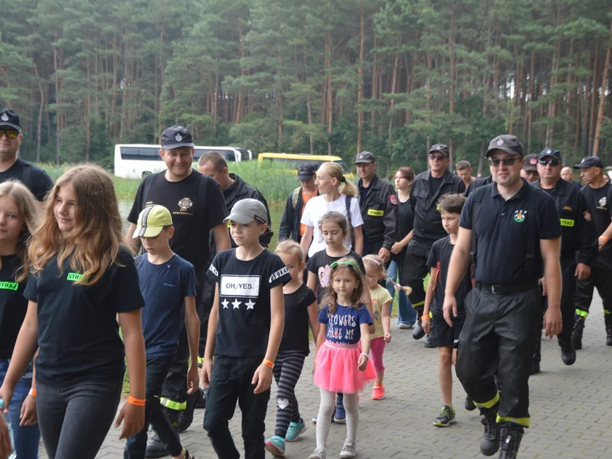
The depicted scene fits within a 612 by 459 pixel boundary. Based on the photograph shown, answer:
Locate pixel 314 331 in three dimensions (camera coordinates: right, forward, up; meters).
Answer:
(0.06, 5.88, -0.71)

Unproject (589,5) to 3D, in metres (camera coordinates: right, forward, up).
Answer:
(18.57, 55.96, 14.66)

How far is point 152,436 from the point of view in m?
5.78

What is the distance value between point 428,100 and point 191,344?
5863cm

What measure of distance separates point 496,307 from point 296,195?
13.5 feet

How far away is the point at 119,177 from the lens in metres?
64.1

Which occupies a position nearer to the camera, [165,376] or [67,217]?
[67,217]

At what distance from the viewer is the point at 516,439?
537 cm

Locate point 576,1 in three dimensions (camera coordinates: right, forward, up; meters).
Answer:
(17.64, 55.69, 14.83)

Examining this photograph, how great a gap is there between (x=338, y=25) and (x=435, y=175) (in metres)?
59.1

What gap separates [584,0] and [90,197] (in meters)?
56.7

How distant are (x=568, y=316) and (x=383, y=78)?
6814 cm

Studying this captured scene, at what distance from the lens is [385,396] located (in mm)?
7267

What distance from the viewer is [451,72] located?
60.2m

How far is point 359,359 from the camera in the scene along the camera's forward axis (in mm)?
5513

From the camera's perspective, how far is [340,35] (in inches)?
2709

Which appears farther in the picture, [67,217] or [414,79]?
[414,79]

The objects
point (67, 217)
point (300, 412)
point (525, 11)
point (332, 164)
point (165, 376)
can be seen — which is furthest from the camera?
point (525, 11)

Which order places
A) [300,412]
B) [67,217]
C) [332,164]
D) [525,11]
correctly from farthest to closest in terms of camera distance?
[525,11]
[332,164]
[300,412]
[67,217]

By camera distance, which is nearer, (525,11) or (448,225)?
(448,225)

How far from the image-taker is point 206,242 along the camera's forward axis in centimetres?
631

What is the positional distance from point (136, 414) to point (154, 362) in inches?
52.9

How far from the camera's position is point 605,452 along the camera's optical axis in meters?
5.80
